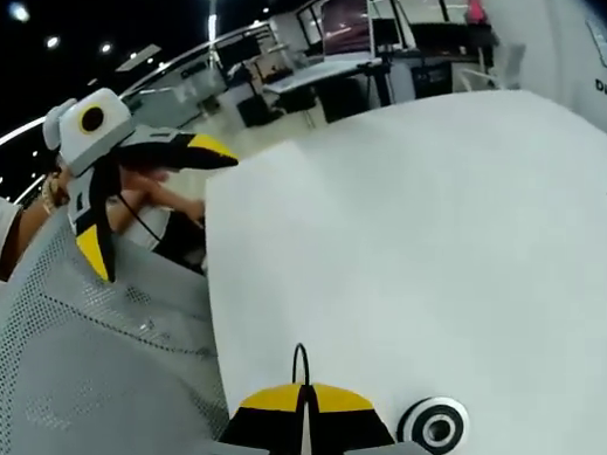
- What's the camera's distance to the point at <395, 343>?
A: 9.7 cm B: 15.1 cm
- B: 15.1 cm
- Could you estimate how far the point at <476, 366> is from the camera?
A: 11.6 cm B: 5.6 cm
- A: 11.6 cm
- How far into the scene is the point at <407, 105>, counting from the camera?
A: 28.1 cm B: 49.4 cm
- B: 49.4 cm
